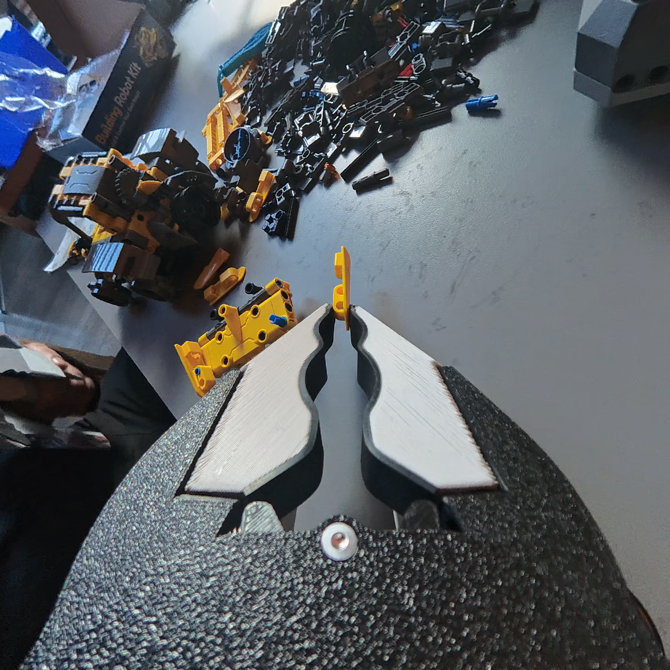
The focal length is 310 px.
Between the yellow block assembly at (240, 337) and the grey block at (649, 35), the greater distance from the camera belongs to the yellow block assembly.
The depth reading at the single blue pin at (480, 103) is 16 centimeters.
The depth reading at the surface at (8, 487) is 31 centimeters.
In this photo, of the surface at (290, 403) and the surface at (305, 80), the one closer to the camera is the surface at (290, 403).
